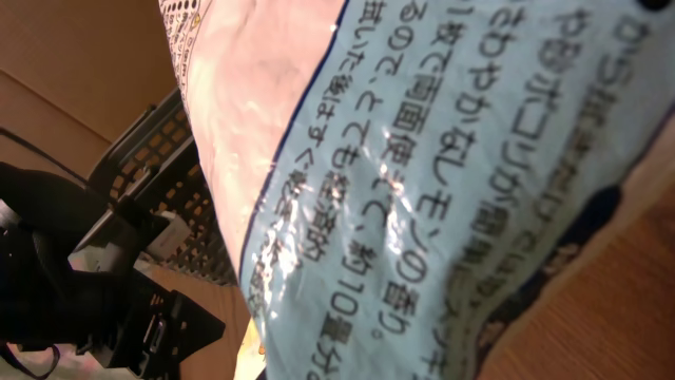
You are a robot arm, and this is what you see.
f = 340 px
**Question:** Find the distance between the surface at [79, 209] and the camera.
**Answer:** 0.245 m

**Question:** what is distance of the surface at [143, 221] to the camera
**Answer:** 0.307 m

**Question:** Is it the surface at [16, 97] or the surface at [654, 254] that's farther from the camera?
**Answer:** the surface at [16, 97]

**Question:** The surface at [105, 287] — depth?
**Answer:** 0.275 m

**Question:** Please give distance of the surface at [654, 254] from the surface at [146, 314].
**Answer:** 0.459 m

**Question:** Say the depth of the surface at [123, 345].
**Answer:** 0.266 m

